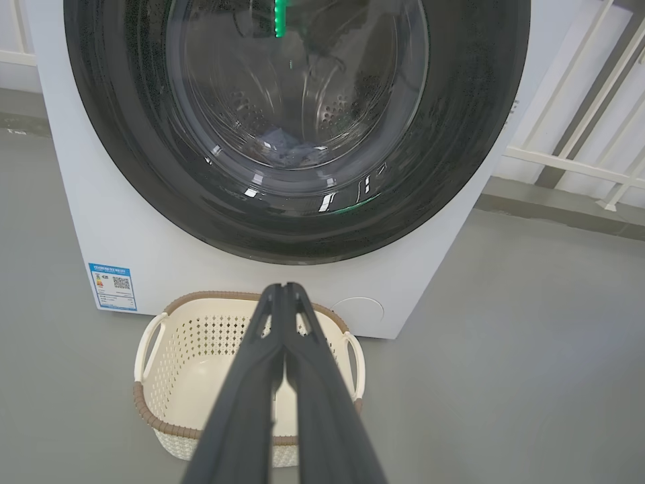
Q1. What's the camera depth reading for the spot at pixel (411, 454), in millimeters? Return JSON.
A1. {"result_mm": 494}

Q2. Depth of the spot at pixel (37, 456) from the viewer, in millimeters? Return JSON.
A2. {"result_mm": 366}

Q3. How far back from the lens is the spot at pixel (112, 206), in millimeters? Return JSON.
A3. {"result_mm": 411}

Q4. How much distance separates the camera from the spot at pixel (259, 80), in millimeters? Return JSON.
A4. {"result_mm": 366}

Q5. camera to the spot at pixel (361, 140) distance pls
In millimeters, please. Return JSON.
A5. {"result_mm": 410}

